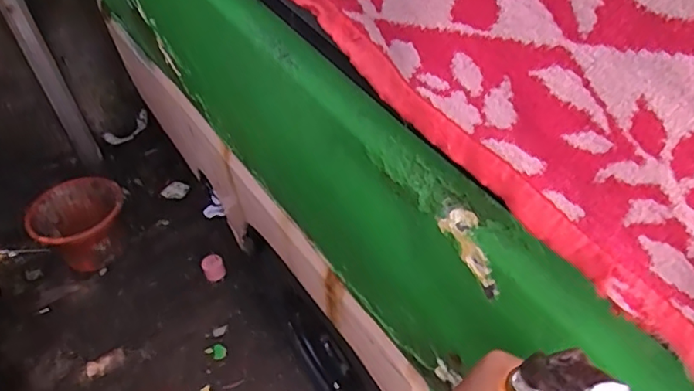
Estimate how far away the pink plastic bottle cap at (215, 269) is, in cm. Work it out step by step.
Opposite edges: (209, 254), (218, 282)
True span ≈ 8.8 cm
Apparent span = √((218 - 209)² + (282 - 254)²) = 29 px
Focal length ≈ 560 px
Distance = focal length × true span / apparent span = 560 × 8.8 / 29 = 169.9 cm
